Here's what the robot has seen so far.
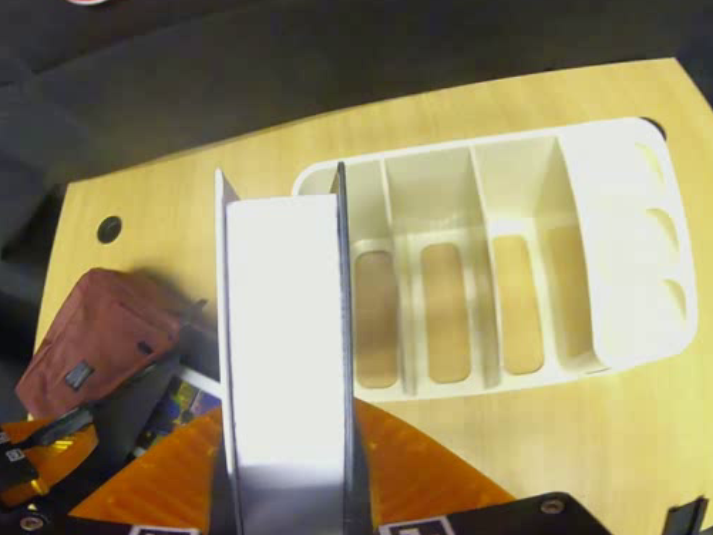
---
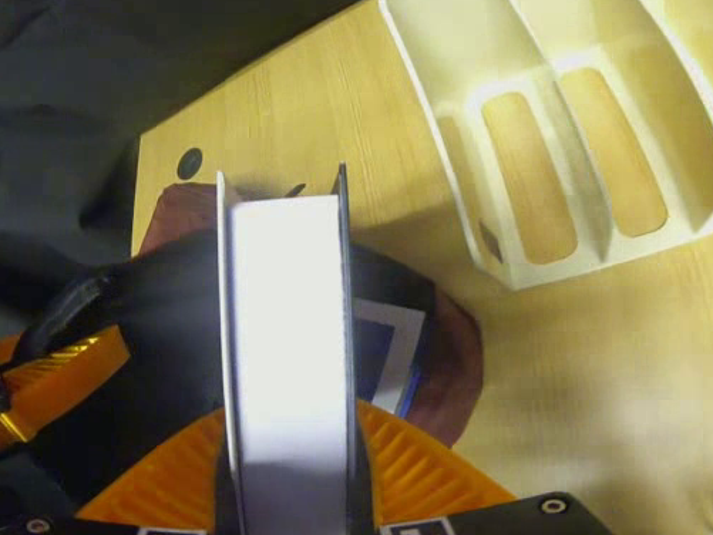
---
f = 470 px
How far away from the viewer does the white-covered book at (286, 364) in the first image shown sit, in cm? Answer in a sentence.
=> The distance between the lens and the white-covered book at (286, 364) in the first image shown is 11.7 centimeters.
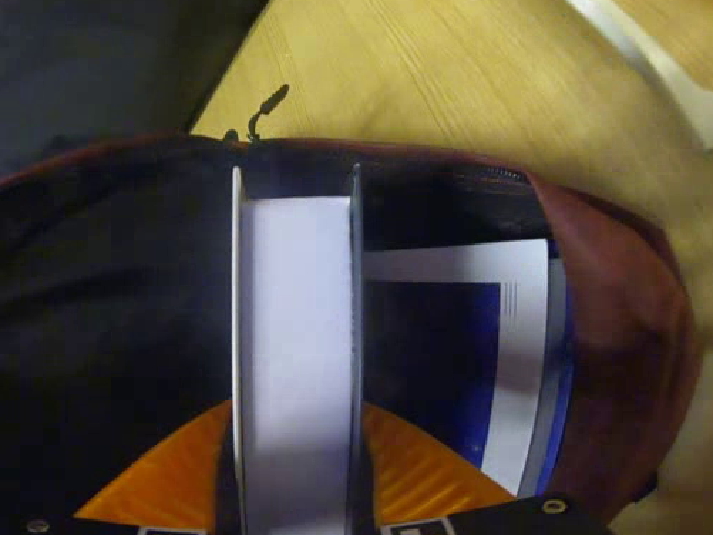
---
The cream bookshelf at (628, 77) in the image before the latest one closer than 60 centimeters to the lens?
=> Yes
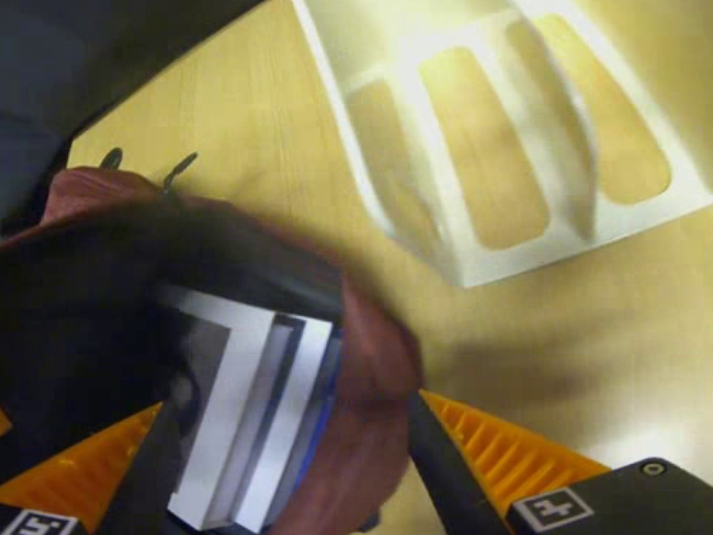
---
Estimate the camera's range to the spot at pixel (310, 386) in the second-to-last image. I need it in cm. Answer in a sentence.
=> The z-distance from the camera to the spot at pixel (310, 386) in the second-to-last image is 12.1 centimeters.
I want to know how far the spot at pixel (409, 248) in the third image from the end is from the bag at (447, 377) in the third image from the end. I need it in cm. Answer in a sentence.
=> The Euclidean distance from the spot at pixel (409, 248) in the third image from the end to the bag at (447, 377) in the third image from the end measures 15.2 centimeters.
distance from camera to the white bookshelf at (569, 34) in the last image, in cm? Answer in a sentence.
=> From the lens, the white bookshelf at (569, 34) in the last image is about 26.6 centimeters away.
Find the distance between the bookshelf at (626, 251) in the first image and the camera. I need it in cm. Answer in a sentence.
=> The distance from the camera to the bookshelf at (626, 251) in the first image is 35.2 centimeters.
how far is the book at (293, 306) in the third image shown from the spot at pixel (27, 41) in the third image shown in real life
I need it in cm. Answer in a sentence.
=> The segment joining the spot at pixel (27, 41) in the third image shown and the book at (293, 306) in the third image shown has a length of 47.8 centimeters.
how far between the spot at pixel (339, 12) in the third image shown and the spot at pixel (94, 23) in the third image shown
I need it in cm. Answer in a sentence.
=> The segment joining the spot at pixel (339, 12) in the third image shown and the spot at pixel (94, 23) in the third image shown has a length of 26.1 centimeters.
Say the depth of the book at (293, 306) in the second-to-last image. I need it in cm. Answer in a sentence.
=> From where the picture was taken, the book at (293, 306) in the second-to-last image is about 12.3 centimeters away.
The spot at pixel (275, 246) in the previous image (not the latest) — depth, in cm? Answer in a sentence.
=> Seen from the camera, the spot at pixel (275, 246) in the previous image (not the latest) lies at a depth of 12.4 centimeters.
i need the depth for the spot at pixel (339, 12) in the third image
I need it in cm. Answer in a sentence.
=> The spot at pixel (339, 12) in the third image is at a depth of 36.0 centimeters.
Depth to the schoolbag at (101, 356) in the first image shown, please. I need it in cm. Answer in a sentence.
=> The camera is separated from the schoolbag at (101, 356) in the first image shown by 49.8 centimeters.
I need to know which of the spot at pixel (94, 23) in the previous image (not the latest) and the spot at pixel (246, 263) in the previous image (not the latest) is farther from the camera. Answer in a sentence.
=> Depth comparison of the spot at pixel (94, 23) in the previous image (not the latest) and the spot at pixel (246, 263) in the previous image (not the latest): the farther is the spot at pixel (94, 23) in the previous image (not the latest).
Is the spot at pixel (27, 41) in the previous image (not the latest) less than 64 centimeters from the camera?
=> Yes
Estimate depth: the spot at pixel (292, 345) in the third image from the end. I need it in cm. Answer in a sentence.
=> In camera coordinates, the spot at pixel (292, 345) in the third image from the end has a depth of 12.5 centimeters.
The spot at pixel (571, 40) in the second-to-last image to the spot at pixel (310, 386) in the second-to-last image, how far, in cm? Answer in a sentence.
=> The spot at pixel (310, 386) in the second-to-last image lies at a distance from the spot at pixel (571, 40) in the second-to-last image of about 23.4 centimeters.
